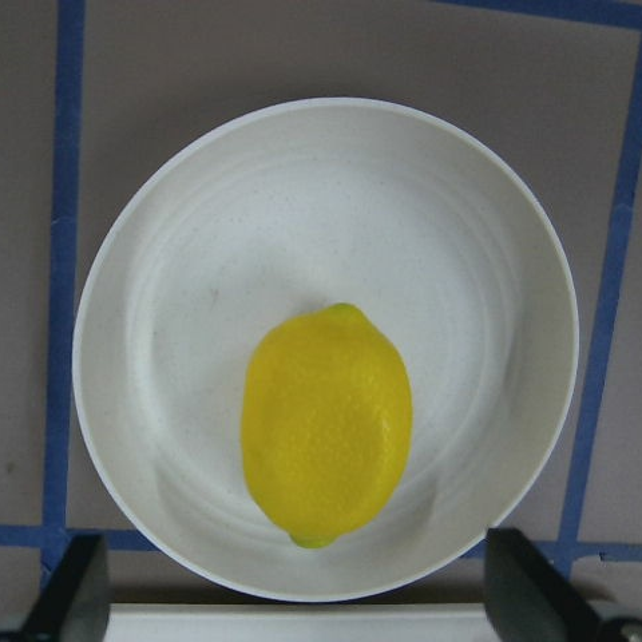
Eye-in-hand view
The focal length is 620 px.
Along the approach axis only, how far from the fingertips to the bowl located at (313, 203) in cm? 10.1
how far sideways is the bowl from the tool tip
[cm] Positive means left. -1.5
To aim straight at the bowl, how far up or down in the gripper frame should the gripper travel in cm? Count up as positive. 9.4
